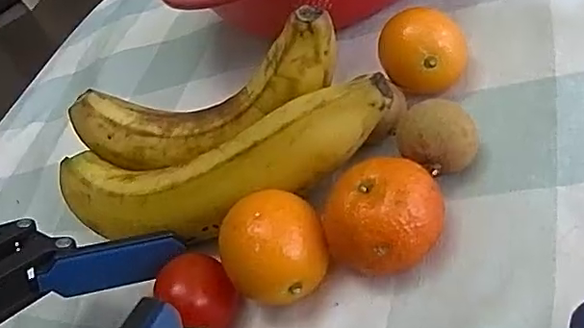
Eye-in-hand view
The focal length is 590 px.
### If the photo were cut vertically halfway between the tomato at x=195, y=286 and the orange at x=382, y=216, would the tomato at x=195, y=286 be on the right or left piece?
Left

### In a mirrored copy of this image, which would be further right, the tomato at x=195, y=286 or the orange at x=382, y=216?
The tomato

